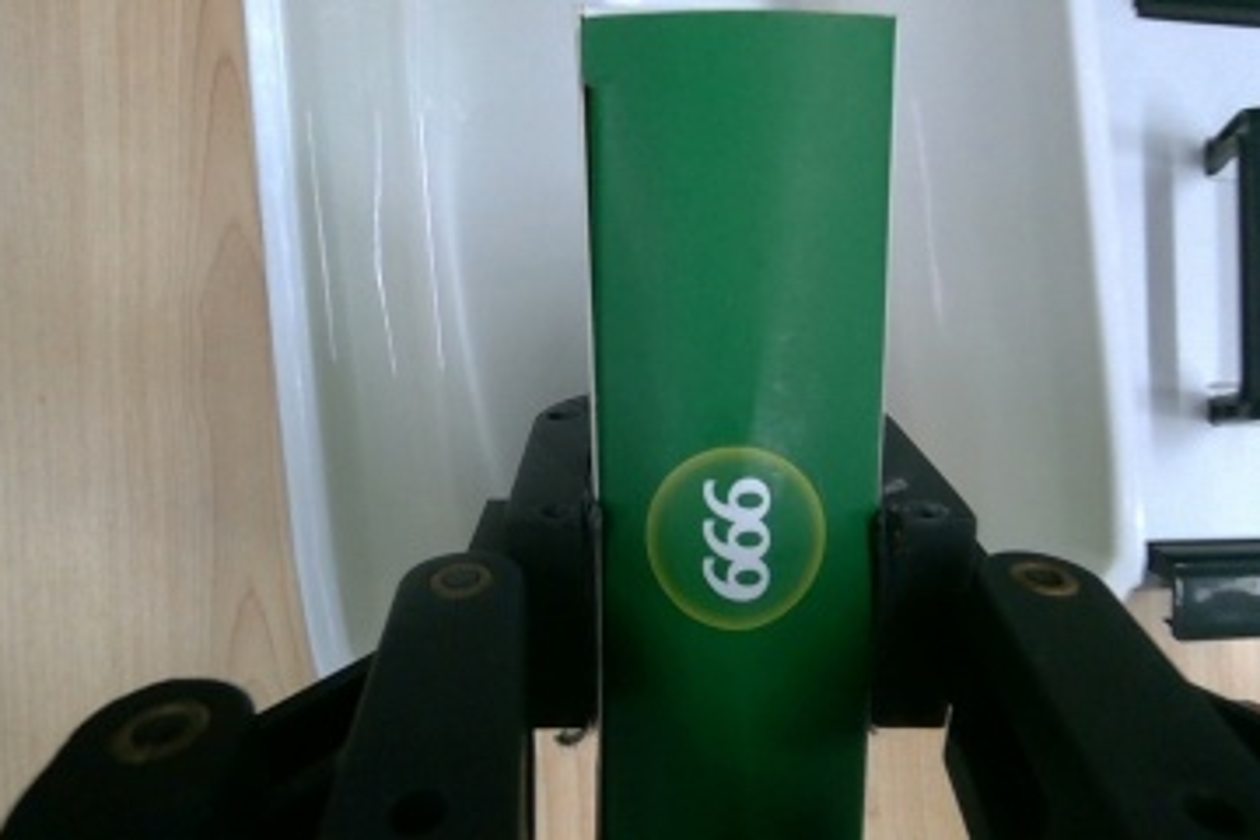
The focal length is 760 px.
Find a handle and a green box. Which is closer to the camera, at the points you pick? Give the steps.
Handle: pixel (1244, 264), depth: about 25.0 cm
Green box: pixel (740, 316), depth: about 7.5 cm
Depths: 7.5 < 25.0
Answer: green box
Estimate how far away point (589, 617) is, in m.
0.08
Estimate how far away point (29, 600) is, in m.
0.25
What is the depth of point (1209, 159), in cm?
28.2
